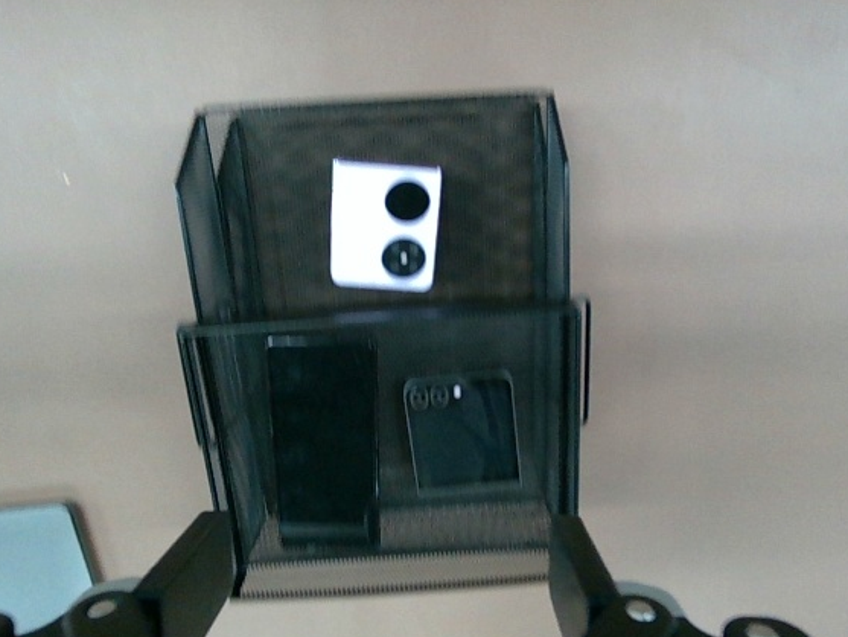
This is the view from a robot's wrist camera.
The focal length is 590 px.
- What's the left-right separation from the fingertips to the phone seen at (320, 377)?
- left 6 centimeters
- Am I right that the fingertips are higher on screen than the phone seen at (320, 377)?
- no
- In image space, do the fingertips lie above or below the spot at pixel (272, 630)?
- above
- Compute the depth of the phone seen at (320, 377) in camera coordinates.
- 39 centimeters
